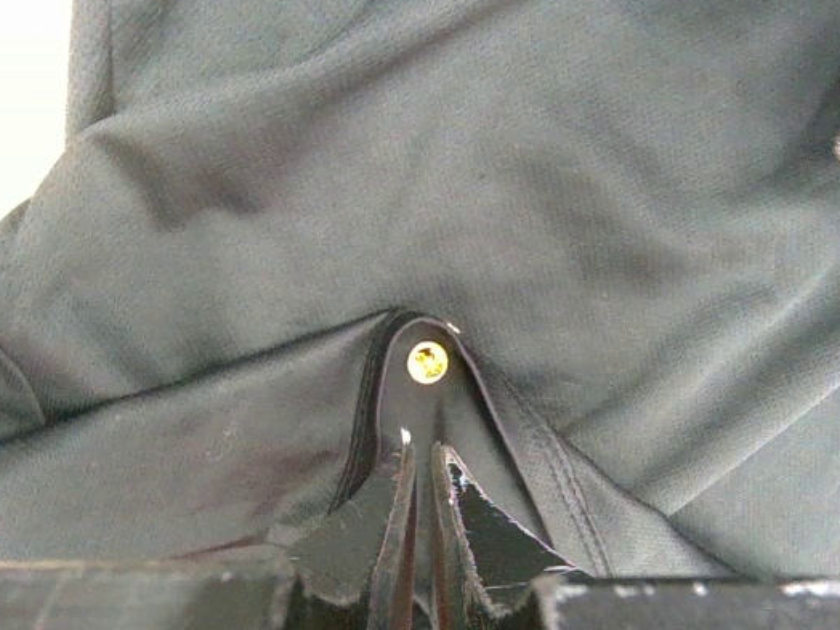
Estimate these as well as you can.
<question>For my lab report, what is the width of the brooch @ (427,363)?</question>
<answer>1.1 cm.</answer>
<question>How far does the camera sit from the garment @ (624,199)?</question>
<answer>16.5 cm.</answer>
<question>Estimate how far from the lens the brooch @ (427,363) is.</question>
<answer>16.5 cm.</answer>
<question>How far are the garment @ (624,199) and the brooch @ (427,363) from each other?</question>
<answer>6.7 cm.</answer>
